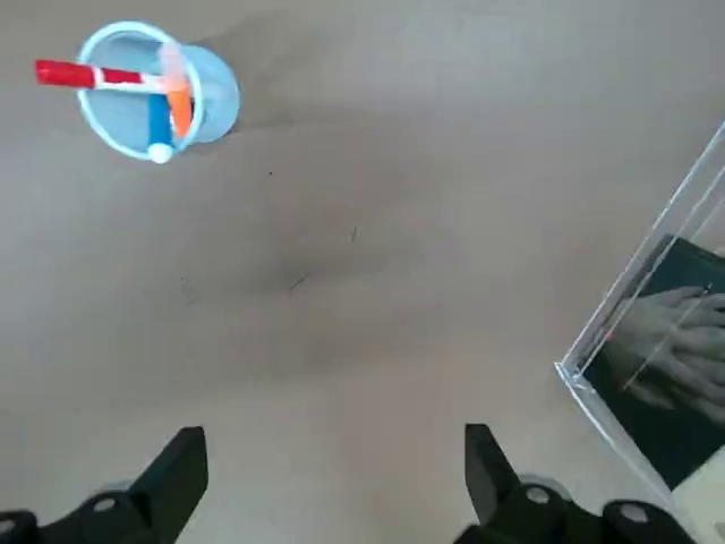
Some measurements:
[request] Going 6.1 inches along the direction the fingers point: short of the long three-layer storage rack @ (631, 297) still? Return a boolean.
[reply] true
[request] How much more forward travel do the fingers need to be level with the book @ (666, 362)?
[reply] 21.4 centimetres
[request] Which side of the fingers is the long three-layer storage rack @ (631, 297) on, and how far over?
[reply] right: 27.1 centimetres
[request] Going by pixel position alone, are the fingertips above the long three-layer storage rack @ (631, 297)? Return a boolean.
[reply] false
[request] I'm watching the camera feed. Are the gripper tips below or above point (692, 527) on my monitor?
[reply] above
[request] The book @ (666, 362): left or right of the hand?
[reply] right
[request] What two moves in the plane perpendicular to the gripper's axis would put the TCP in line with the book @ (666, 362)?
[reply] right: 26.7 centimetres and down: 4.6 centimetres
